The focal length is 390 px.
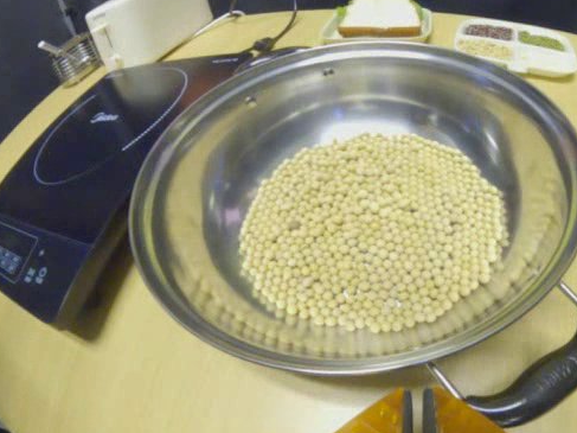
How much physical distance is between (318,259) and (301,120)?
0.136 meters

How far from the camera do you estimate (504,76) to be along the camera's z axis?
0.744 ft

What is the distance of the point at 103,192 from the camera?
0.953 feet

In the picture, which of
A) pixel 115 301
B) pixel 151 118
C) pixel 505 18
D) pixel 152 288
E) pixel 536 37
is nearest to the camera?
pixel 152 288

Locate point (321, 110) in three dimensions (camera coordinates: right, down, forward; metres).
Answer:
(0.023, -0.099, 0.306)

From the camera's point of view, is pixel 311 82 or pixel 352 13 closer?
pixel 311 82

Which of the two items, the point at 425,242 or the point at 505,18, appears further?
the point at 505,18

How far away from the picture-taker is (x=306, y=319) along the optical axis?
218 mm

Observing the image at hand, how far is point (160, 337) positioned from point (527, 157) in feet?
0.944

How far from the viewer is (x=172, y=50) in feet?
2.099

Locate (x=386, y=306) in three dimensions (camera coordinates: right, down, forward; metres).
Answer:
(0.056, 0.060, 0.210)

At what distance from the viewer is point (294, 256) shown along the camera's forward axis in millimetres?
249

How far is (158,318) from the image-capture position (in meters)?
0.262

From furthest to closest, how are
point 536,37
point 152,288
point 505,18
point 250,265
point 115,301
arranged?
point 505,18 > point 536,37 > point 115,301 > point 250,265 > point 152,288

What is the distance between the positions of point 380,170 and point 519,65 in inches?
10.49

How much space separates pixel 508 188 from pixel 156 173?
0.239 metres

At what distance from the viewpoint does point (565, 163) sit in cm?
17.4

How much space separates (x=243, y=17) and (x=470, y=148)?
25.04 inches

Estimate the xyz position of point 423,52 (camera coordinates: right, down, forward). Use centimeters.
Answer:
(9.7, -15.2, 26.7)

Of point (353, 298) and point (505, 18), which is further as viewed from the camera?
point (505, 18)

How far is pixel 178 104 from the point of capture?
0.358 metres

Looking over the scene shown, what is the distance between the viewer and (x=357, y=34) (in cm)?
45.3

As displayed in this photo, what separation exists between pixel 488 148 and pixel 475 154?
0.013 meters
